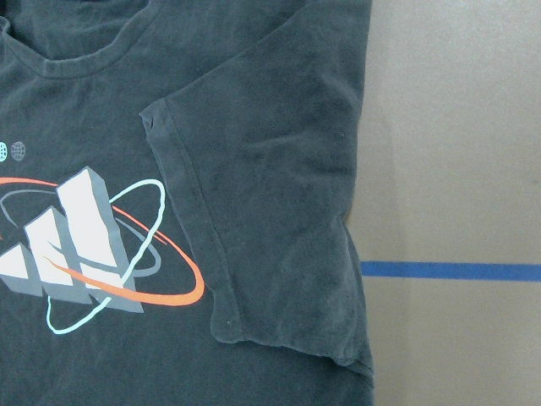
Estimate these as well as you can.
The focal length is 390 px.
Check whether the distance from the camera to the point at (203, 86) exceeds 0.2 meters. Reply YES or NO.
YES.
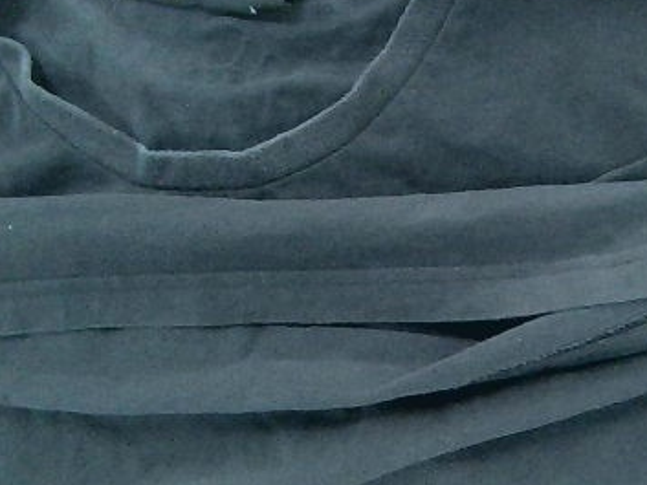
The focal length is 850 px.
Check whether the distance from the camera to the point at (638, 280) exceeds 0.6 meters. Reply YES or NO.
NO.
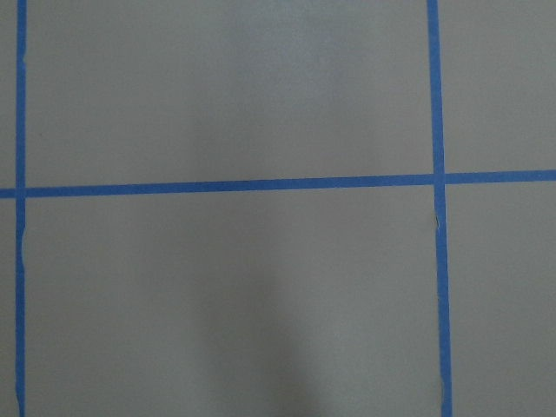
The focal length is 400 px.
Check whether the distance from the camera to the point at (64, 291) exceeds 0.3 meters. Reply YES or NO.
YES.
